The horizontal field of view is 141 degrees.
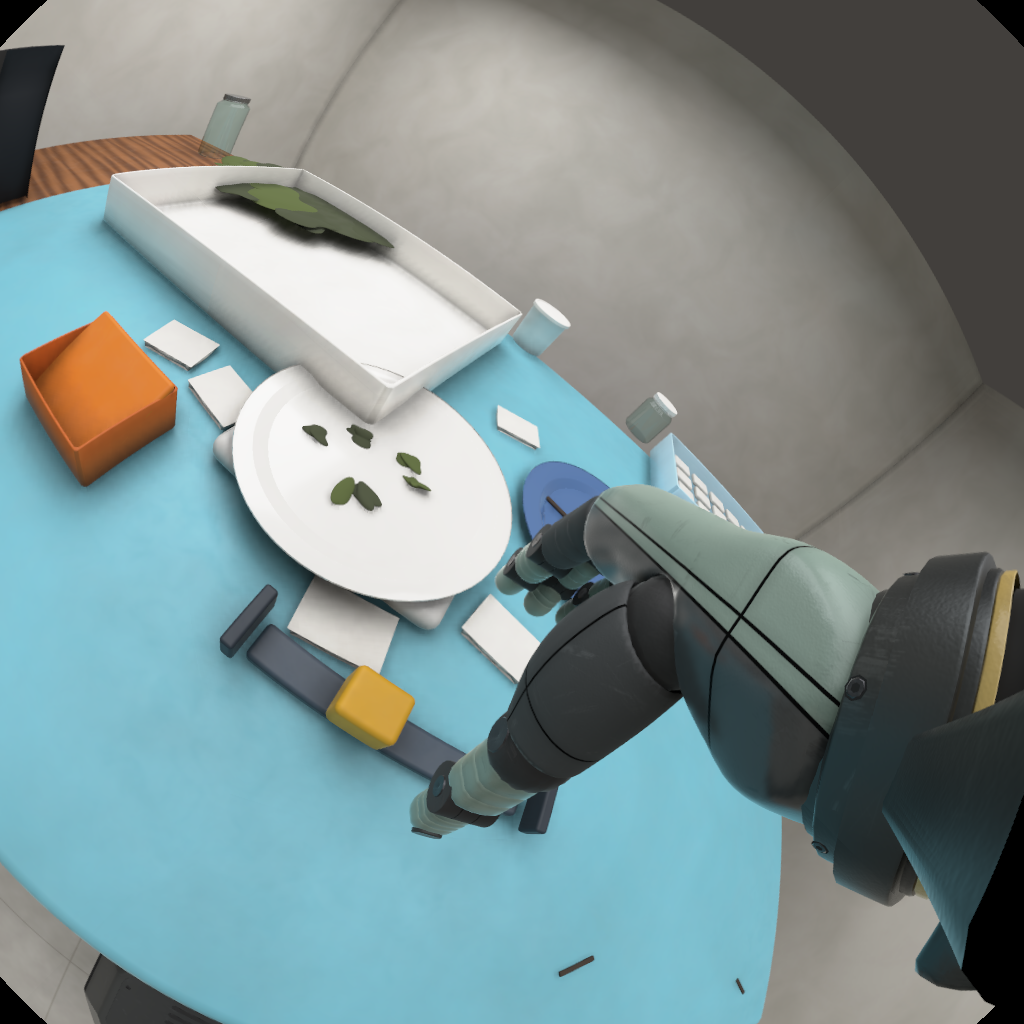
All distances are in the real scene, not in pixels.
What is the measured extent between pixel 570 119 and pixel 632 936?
2.858m

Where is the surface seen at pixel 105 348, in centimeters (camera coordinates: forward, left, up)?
(24.4, 39.5, 15.9)

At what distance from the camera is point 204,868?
0.146m

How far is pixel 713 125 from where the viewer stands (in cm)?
132.2

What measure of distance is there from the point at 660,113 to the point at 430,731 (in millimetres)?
2649

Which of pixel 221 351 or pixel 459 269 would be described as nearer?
pixel 221 351

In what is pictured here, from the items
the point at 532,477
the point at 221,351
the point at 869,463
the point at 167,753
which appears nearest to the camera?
the point at 167,753

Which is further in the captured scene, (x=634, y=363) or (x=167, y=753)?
(x=634, y=363)

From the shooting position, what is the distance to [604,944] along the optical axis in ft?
0.804

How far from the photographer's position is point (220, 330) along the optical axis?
1.354 feet

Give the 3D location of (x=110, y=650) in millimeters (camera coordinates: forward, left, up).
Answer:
(188, 288, -99)

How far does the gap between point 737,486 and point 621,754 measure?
99.05 inches

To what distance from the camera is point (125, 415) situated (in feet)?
0.811

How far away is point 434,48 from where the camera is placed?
133.2 cm

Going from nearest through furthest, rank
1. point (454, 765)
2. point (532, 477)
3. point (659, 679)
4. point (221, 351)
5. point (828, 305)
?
point (659, 679) < point (454, 765) < point (221, 351) < point (532, 477) < point (828, 305)

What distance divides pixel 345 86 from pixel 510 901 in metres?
3.548

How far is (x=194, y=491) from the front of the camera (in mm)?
299

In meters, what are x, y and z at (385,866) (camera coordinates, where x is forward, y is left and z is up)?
(0.221, 0.094, -0.263)

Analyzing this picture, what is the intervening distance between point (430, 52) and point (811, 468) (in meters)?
3.583

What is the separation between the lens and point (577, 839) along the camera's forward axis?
0.318 metres

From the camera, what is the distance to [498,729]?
4.35 inches

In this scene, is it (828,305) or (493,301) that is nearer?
(493,301)

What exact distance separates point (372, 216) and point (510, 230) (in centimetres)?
157.0
